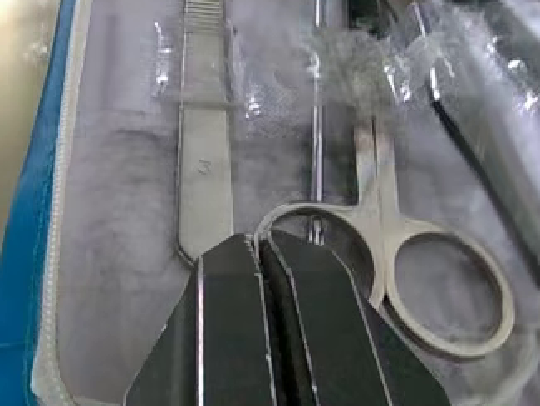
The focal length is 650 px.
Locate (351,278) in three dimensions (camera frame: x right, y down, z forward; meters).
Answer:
(0.010, 0.010, 0.085)

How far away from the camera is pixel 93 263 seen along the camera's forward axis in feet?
0.341

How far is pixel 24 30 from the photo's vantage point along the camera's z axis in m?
0.229

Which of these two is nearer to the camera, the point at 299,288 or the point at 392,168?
the point at 299,288

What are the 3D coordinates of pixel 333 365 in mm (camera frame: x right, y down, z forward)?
(6, 16, 65)

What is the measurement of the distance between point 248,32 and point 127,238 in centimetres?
6.0

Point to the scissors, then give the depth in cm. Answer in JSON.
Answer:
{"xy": [392, 220], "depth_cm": 11.8}

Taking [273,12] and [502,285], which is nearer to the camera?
[502,285]

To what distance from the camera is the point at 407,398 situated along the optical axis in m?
0.064

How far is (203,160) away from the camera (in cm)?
12.3

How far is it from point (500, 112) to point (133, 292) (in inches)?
3.27

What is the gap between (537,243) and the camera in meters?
0.120

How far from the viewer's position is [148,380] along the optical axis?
0.064 meters

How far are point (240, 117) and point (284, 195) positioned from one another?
2.0cm

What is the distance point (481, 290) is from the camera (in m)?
0.114

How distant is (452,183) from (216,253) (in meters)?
0.056

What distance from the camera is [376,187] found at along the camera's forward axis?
12.2 cm
